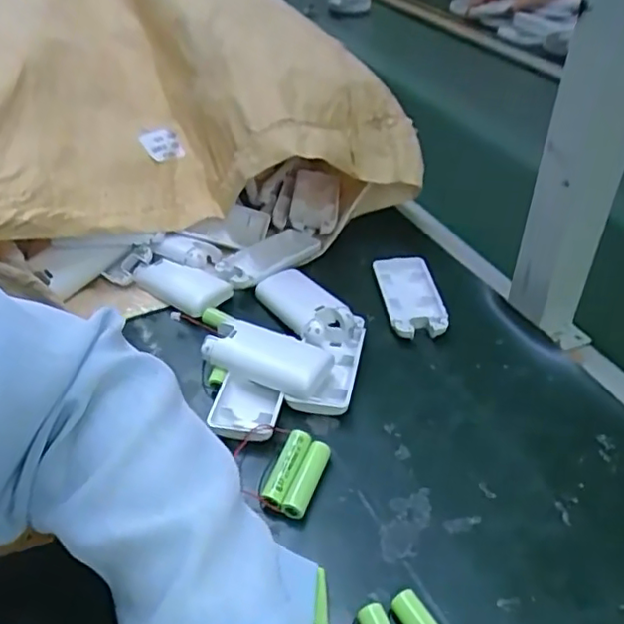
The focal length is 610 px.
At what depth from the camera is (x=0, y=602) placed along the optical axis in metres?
0.342

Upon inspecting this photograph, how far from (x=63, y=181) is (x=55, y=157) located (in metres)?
0.023

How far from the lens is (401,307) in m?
0.493

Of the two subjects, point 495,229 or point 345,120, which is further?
point 495,229

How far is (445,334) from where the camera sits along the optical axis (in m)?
0.471

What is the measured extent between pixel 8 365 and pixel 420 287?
34.6 centimetres

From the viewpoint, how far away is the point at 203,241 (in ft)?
1.798

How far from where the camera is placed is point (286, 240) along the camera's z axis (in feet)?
1.837

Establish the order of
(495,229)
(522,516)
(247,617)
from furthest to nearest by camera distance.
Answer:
(495,229) > (522,516) > (247,617)

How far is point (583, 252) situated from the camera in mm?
439

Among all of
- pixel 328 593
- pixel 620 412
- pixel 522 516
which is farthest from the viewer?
pixel 620 412

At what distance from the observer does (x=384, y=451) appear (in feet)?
1.300

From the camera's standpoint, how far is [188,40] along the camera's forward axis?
53.3 centimetres

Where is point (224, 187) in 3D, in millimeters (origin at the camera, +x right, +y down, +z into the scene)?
(-78, -111, 540)

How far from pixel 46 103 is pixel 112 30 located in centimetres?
13.2

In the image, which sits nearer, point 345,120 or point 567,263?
point 567,263

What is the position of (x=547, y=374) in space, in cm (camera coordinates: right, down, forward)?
(17.2, 4.5, 44.2)

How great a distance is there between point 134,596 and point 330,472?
15.7 cm

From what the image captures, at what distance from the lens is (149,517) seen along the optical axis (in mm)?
259

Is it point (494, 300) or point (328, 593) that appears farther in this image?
point (494, 300)

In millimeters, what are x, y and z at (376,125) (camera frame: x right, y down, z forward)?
(56, -163, 531)

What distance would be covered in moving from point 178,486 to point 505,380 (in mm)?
265

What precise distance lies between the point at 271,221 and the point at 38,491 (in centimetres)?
34.7
